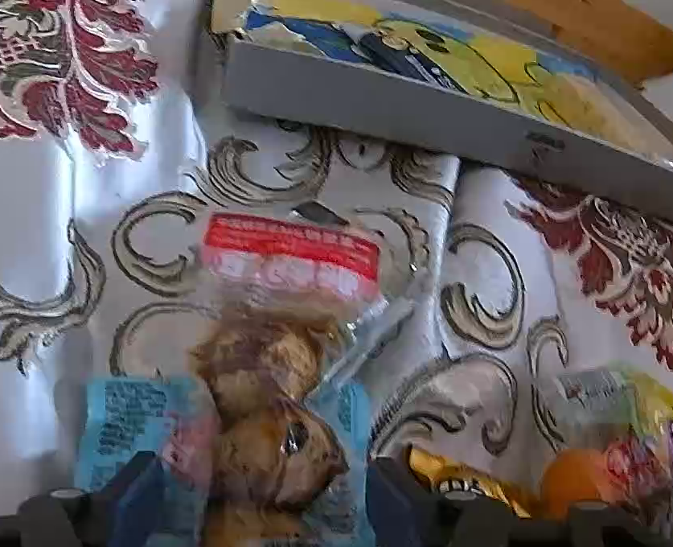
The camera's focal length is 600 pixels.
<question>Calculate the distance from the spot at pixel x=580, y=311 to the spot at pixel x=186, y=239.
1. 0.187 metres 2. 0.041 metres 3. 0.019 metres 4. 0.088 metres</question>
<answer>1.</answer>
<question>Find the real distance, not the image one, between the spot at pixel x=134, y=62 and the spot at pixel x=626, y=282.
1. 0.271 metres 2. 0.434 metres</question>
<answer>1.</answer>
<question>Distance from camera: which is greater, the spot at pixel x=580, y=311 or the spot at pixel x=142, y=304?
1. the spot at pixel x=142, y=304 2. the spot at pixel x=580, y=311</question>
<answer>2.</answer>
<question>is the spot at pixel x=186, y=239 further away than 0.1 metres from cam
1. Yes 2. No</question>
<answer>1.</answer>
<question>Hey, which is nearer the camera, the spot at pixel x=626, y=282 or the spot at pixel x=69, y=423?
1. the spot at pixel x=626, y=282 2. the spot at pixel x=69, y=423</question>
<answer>2.</answer>
